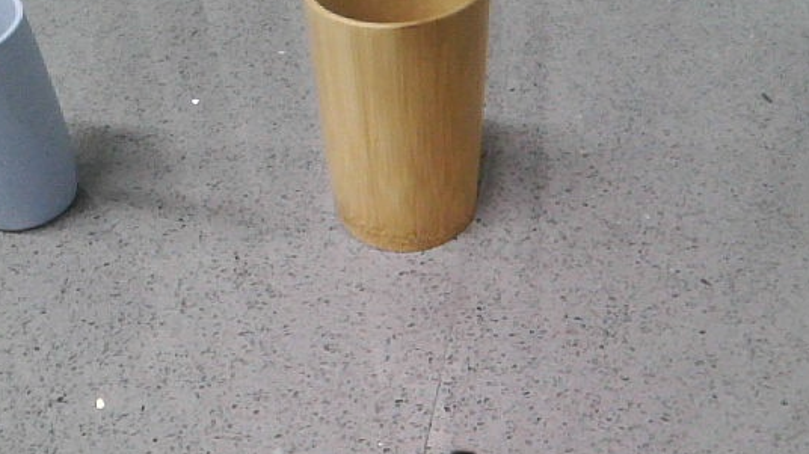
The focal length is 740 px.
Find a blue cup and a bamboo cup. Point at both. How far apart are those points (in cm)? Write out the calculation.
Blue cup: pixel (15, 157), depth: about 36.2 cm
Bamboo cup: pixel (399, 32), depth: about 28.5 cm
Offset in the image plane: about 19.3 cm
Depth offset = 36.2 - 28.5 = 7.7 cm
Straight-line distance = sqrt(offset in the image plane^2 + depth offset^2) = sqrt(19.3^2 + 7.7^2) = 20.8 cm
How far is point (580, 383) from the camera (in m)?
0.339
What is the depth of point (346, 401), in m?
0.333
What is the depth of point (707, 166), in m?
0.435
